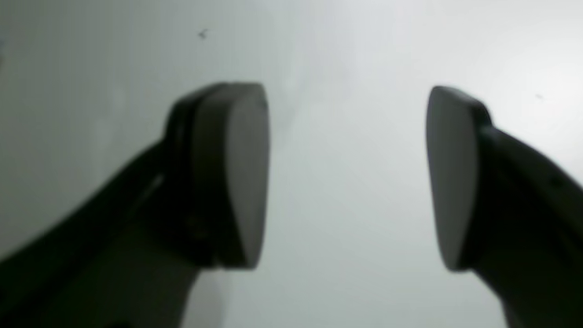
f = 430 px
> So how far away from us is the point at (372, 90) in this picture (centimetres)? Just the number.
25.5
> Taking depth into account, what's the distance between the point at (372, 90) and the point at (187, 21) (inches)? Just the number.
4.4
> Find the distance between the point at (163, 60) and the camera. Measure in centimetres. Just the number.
24.3
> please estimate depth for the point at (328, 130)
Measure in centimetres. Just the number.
24.9
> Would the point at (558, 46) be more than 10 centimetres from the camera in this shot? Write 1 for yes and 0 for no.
1
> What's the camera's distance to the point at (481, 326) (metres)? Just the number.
0.238
